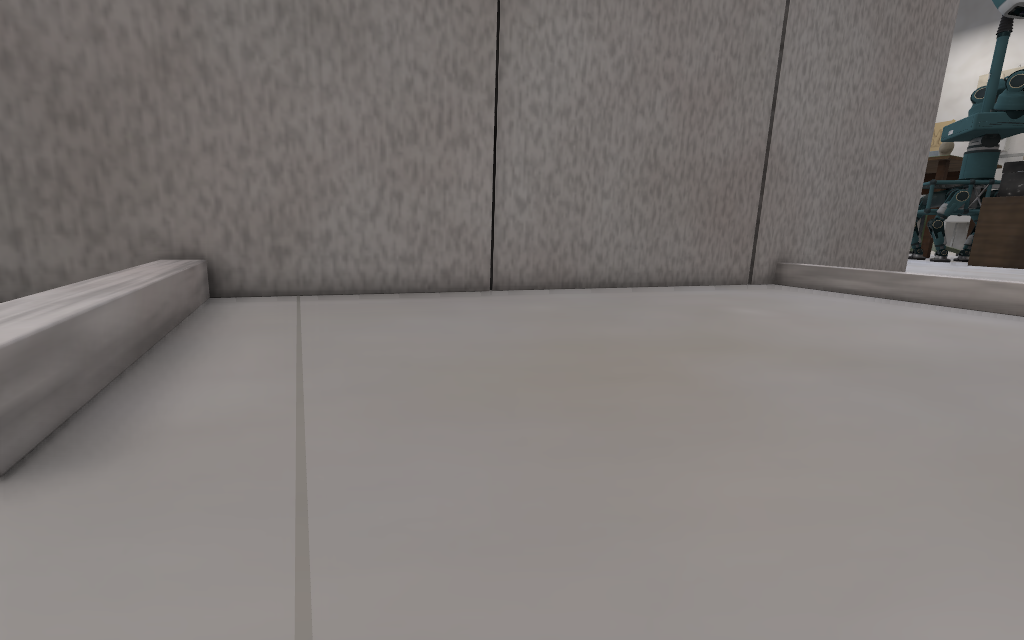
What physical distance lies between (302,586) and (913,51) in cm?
159.5

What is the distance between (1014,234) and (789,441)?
3.228 meters

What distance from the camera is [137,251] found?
1.828 feet

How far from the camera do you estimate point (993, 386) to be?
1.118 ft

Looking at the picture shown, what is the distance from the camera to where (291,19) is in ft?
1.895

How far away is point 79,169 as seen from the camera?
1.710 ft

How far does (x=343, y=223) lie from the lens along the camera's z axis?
64.8cm

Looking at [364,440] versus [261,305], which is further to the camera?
[261,305]

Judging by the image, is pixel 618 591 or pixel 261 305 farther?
pixel 261 305

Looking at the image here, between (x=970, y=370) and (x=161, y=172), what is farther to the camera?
(x=161, y=172)

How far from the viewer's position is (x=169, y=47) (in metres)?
0.534

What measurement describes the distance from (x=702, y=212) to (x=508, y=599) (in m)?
0.938

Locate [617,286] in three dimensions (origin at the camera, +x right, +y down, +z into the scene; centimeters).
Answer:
(20.2, -6.4, 87.5)

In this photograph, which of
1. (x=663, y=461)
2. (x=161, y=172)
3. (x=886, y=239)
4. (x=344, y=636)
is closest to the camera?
(x=344, y=636)

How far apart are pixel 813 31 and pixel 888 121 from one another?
1.155ft

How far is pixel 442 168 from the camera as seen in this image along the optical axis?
0.691 m

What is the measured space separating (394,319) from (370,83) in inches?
13.90

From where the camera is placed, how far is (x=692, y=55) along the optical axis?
2.776ft

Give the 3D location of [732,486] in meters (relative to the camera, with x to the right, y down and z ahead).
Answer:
(0.092, 0.069, 0.191)

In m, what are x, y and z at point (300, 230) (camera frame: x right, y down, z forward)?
(-0.290, -0.123, 0.627)

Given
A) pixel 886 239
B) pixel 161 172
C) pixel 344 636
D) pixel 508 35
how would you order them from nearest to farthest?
pixel 344 636, pixel 161 172, pixel 508 35, pixel 886 239

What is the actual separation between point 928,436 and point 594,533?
0.217m

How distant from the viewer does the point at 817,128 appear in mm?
1018
